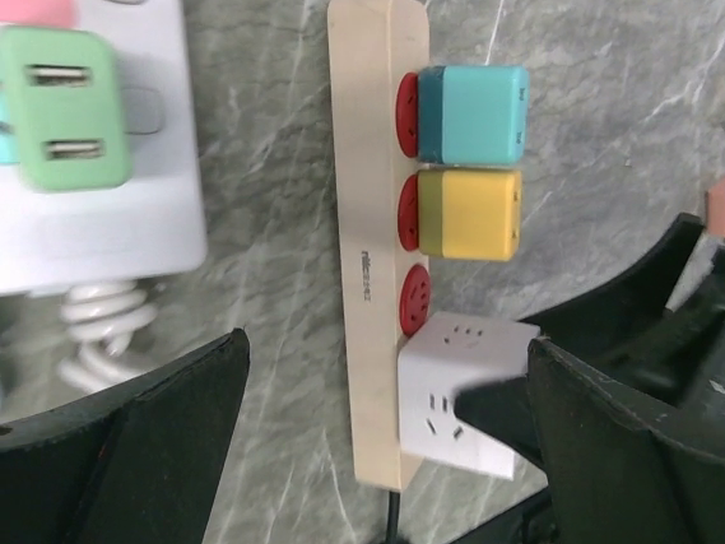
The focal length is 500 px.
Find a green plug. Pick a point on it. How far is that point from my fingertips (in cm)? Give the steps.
Where the fingertips would meet: pixel (386, 348), depth ~ 14.9 cm
Green plug: pixel (64, 107), depth ~ 12.7 cm
Forward = object depth - fingertip depth = 12.7 - 14.9 = -2.2 cm
Right of the fingertips ~ -8.2 cm
Down from the fingertips ~ -6.4 cm
Straight-line distance = sqrt(forward**2 + right**2 + down**2) = sqrt((-2.2)**2 + (-8.2)**2 + (-6.4)**2) = 10.6 cm
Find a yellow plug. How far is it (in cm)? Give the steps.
Location: (472, 213)
Edge pixels: (417, 214), (519, 214)
Size in the image = 519 - 417 = 102 px
Physical size ~ 4.7 cm
Depth = focal length * physical size / size in the image = 500 * 4.7 / 102 = 23.0 cm
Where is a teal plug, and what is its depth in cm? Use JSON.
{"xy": [474, 114], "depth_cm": 20.3}
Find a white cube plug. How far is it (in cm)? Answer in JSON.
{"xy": [427, 385], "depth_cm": 23.5}
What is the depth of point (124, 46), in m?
0.167
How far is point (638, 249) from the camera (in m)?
0.415
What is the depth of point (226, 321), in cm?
24.5
